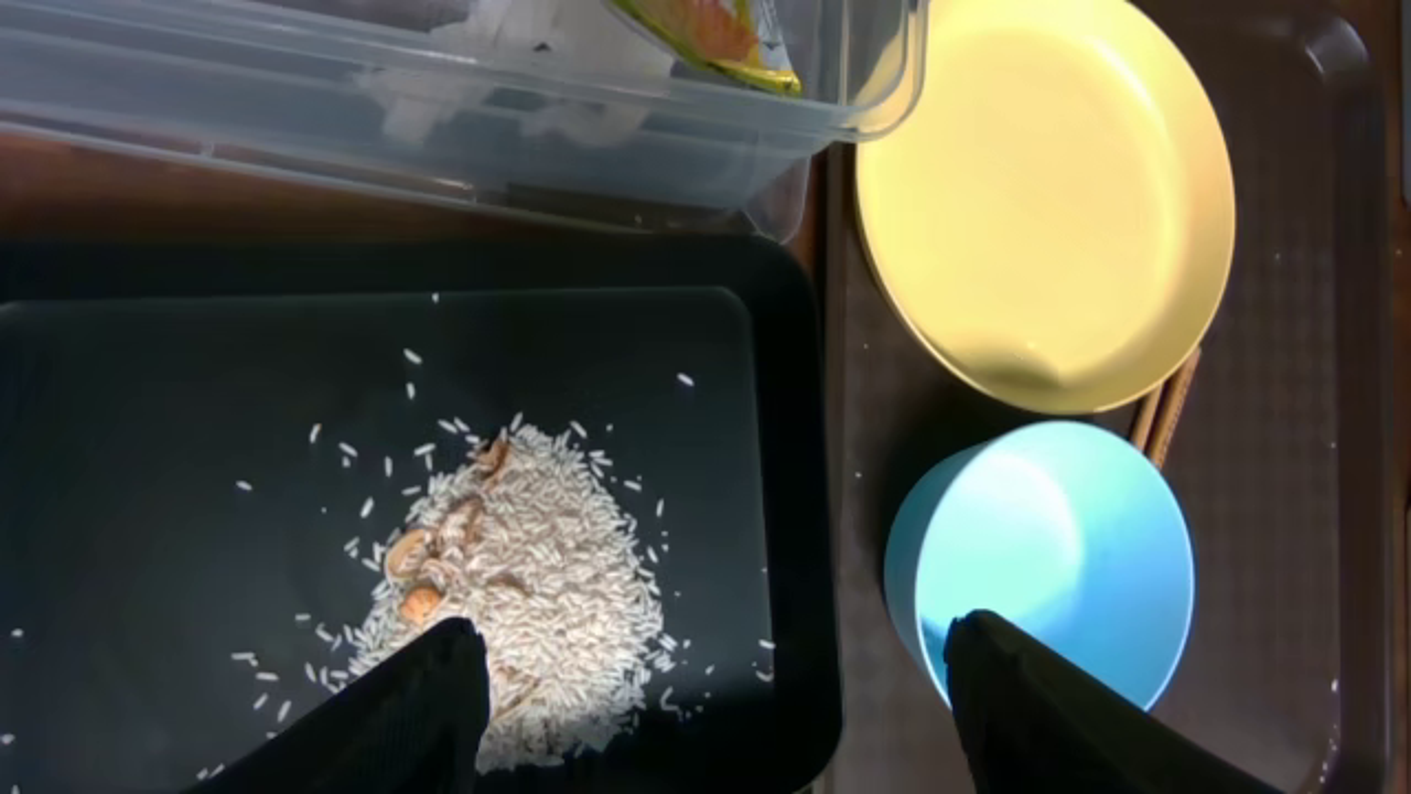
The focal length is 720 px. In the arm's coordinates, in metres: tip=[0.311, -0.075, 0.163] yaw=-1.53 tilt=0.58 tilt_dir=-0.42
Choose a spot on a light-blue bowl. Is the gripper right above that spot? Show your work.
Light-blue bowl: pixel (1041, 537)
Going straight down, the gripper lands at: (575, 520)
Error right in the image ≈ 0.187 m
Error up in the image ≈ -0.010 m
Image right, in the arm's axes = (cos(yaw), sin(yaw)) = (cos(-1.53), sin(-1.53)) = (0.041, -0.999)
Image up, in the arm's axes = (-sin(yaw), cos(yaw)) = (0.999, 0.041)
Move = error right × image right + error up × image up = 0.187 × (0.041, -0.999) + (-0.010) × (0.999, 0.041) = (-0.002, -0.187) m
Goal = tip + move = (0.311, -0.075) + (-0.002, -0.187) = (0.309, -0.262) m
Length of the move = √((-0.002)² + (-0.187)²) = 0.187 m
Lined up (within 0.02 m)? 0.187 ≥ 0.02, so no
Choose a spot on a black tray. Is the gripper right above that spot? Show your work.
Black tray: pixel (184, 351)
Going straight down, the gripper lands at: (575, 520)
Error right in the image ≈ -0.125 m
Error up in the image ≈ 0.055 m
Image right, in the arm's axes = (cos(yaw), sin(yaw)) = (cos(-1.53), sin(-1.53)) = (0.041, -0.999)
Image up, in the arm's axes = (-sin(yaw), cos(yaw)) = (0.999, 0.041)
Move = error right × image right + error up × image up = -0.125 × (0.041, -0.999) + 0.055 × (0.999, 0.041) = (0.050, 0.127) m
Goal = tip + move = (0.311, -0.075) + (0.050, 0.127) = (0.361, 0.052) m
Length of the move = √(0.050² + 0.127²) = 0.136 m
Lined up (within 0.02 m)? 0.136 ≥ 0.02, so no
